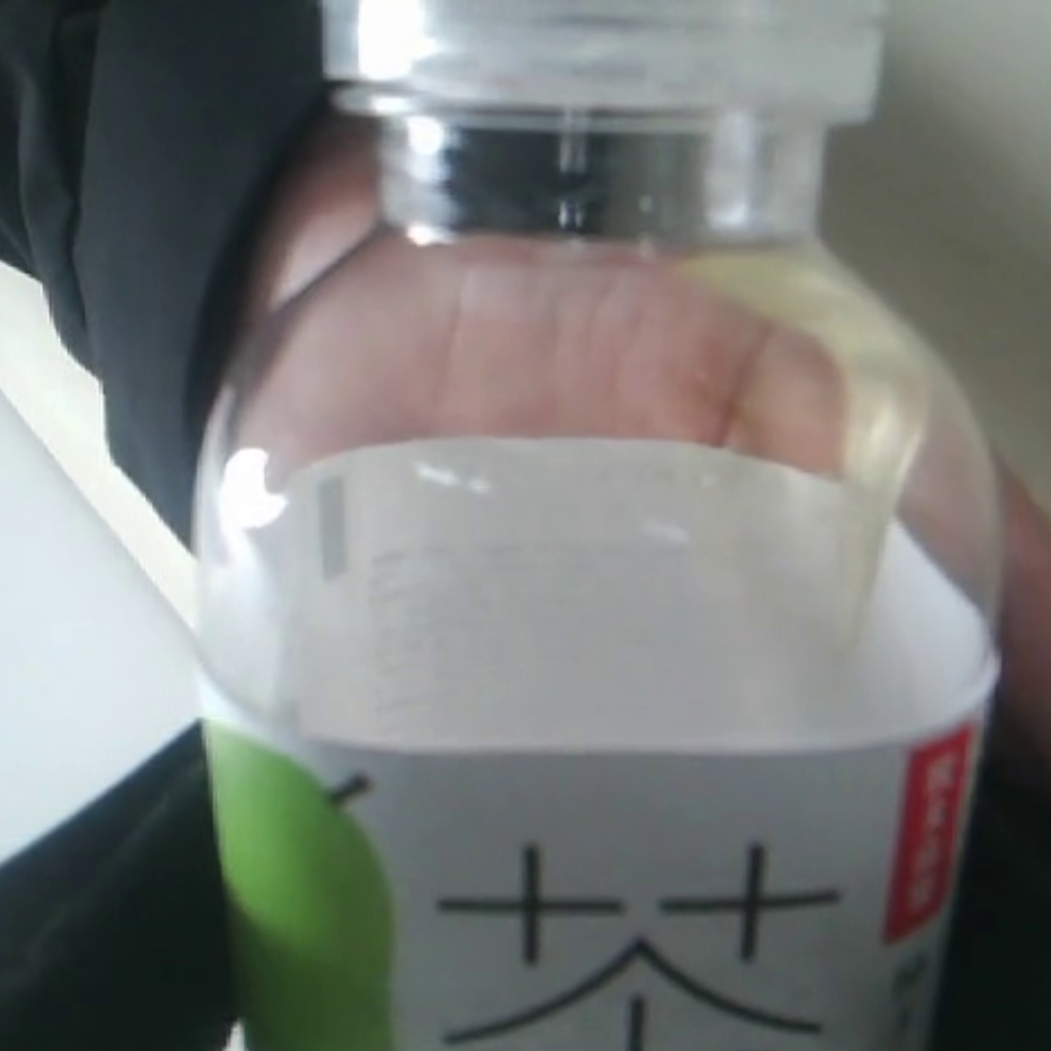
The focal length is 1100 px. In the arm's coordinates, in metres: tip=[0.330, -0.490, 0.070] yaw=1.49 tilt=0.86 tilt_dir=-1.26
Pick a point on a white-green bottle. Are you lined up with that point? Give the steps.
White-green bottle: pixel (536, 852)
Spot straight below the gripper: (1009, 460)
Gap right in the picture ≈ 0.018 m, after correcting for the viewing angle (in raw pixels, the point is left of the landing spot)
Gap up in the picture ≈ 0.030 m, after correcting for the viewing angle (in raw pixels, the point is below the landing spot)
Picture right, in the arm's axes = (cos(yaw), sin(yaw)) = (cos(1.49), sin(1.49)) = (0.081, 0.997)
Picture up, in the arm's axes = (-sin(yaw), cos(yaw)) = (-0.997, 0.081)
Move = gap right × picture right + gap up × picture up = 0.018 × (0.081, 0.997) + 0.030 × (-0.997, 0.081) = (-0.028, 0.020) m
Target = tip + move = (0.330, -0.490) + (-0.028, 0.020) = (0.302, -0.470) m
Length of the move = √((-0.028)² + 0.020²) = 0.034 m
Lined up (within 0.02 m)? 0.034 ≥ 0.02, so no
